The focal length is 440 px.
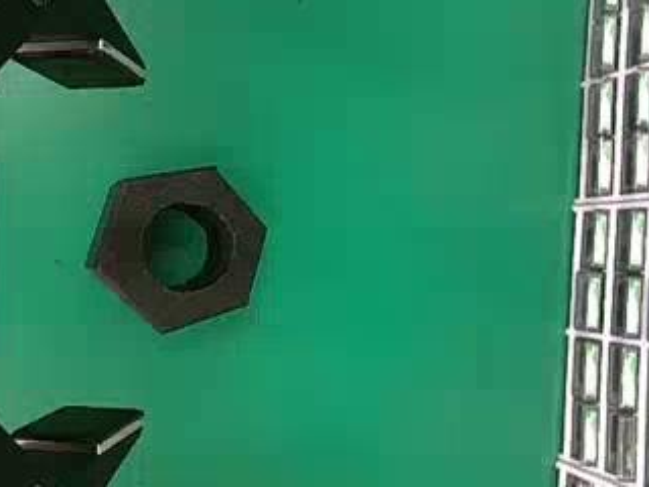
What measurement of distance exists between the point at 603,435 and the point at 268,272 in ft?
1.50

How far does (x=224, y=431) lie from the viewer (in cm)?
31.6

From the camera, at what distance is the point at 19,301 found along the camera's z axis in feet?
0.86

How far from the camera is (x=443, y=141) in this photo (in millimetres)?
431

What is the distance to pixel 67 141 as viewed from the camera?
27.3 cm

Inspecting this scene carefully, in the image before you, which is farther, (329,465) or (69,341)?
(329,465)

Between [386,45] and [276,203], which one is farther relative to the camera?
[386,45]

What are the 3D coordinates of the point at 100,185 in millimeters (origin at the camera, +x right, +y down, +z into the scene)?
(-138, -36, 280)

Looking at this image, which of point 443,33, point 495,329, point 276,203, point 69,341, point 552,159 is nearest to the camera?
point 69,341

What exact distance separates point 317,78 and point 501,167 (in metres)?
0.24

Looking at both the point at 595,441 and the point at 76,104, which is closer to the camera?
the point at 76,104

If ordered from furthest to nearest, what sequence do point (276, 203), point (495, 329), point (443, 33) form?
point (495, 329)
point (443, 33)
point (276, 203)

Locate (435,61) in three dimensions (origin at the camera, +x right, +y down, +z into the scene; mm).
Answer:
(109, -179, 425)

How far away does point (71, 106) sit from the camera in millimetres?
274

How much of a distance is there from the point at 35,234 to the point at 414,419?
0.34 metres

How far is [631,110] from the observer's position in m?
0.51

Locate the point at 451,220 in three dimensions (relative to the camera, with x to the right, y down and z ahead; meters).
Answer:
(0.129, -0.024, 0.436)

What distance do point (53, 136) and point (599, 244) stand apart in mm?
566

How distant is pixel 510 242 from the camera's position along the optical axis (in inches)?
19.13

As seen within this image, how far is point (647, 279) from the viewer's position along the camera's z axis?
470 millimetres

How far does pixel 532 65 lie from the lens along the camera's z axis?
0.51 m

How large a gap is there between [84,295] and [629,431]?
561 mm

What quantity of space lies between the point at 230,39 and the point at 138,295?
7.64 inches
